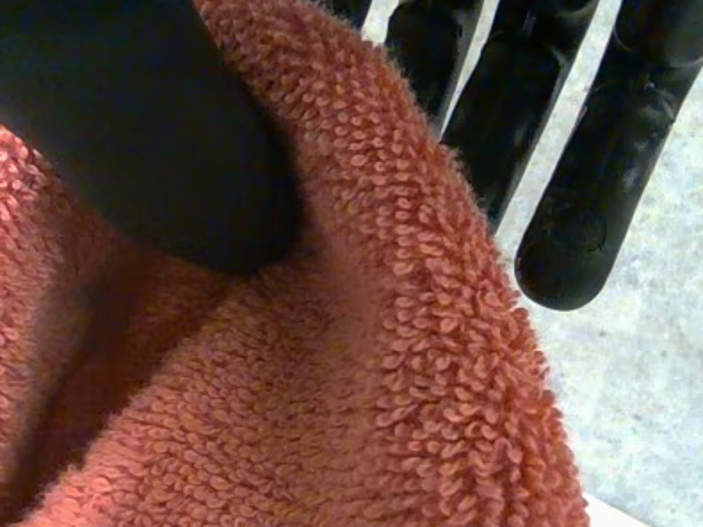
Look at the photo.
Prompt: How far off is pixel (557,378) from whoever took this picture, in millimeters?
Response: Roughly 638 millimeters.

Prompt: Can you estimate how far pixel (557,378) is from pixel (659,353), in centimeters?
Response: Approximately 8.9 centimeters.

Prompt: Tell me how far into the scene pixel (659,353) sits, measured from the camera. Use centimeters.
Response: The depth is 59.9 centimeters.

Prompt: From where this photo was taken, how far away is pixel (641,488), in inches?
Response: 24.1 inches or so.

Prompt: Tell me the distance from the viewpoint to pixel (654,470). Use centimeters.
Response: The depth is 60.7 centimeters.

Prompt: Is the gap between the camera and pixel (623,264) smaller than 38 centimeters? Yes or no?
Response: No

